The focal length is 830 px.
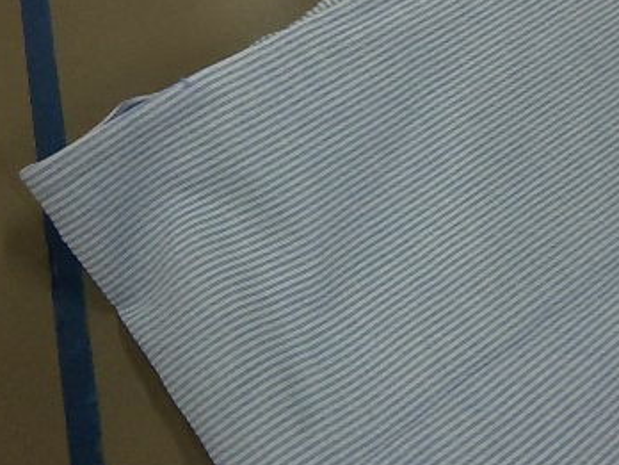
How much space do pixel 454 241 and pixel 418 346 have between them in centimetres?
3.7

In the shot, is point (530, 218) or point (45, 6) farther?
point (45, 6)

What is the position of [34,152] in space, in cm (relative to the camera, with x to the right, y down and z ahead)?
(-9.2, -2.7, 29.0)

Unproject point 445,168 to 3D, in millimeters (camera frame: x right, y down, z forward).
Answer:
(47, -22, 282)

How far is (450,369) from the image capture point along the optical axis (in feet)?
0.865

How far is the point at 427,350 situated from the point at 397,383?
1.4 centimetres

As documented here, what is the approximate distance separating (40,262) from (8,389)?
0.040m

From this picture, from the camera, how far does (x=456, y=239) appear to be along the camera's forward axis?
0.901ft

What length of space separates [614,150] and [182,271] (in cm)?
15.6

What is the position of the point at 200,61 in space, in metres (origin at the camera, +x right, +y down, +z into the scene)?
(-0.039, -0.061, 0.299)

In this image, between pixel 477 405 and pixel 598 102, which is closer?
pixel 477 405

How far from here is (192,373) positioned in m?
0.269

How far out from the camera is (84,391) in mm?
271

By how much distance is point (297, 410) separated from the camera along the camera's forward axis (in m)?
0.262

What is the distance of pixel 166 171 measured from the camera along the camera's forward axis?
0.272 metres

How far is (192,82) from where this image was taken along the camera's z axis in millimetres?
273

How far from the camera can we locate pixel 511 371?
26.4 cm

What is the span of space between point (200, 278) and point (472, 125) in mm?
107

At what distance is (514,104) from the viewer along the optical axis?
292 millimetres

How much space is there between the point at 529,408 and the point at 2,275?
0.173 meters

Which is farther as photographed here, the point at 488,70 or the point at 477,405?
the point at 488,70
